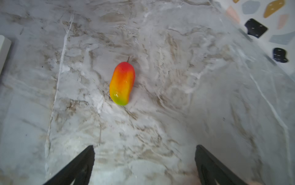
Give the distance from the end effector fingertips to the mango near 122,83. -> 4.8 inches
